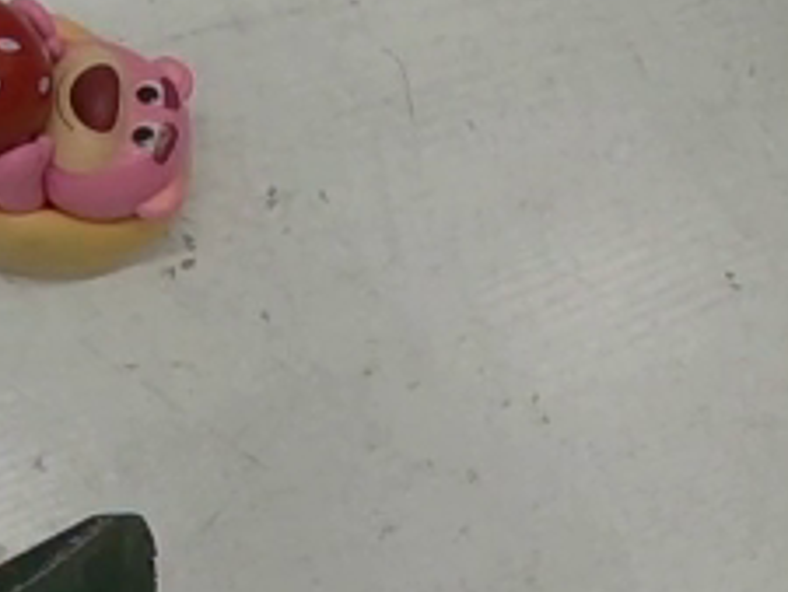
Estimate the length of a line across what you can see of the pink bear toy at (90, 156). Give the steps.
Physical size ≈ 3.4 cm
Edge pixels: (82, 218), (107, 45)
Size in pixels = √((107 - 82)² + (218 - 45)²) = 175 px
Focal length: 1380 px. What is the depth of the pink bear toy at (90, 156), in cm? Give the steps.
Depth = focal length · physical size / size in pixels = 1380 · 3.4 / 175 = 26.8 cm
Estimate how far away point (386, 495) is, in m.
0.313
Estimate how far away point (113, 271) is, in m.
0.298
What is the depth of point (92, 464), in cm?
28.8
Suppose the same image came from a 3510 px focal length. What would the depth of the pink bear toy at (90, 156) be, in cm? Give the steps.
Depth = focal length · physical size / size in pixels = 3510 · 3.4 / 175 = 68.2 cm
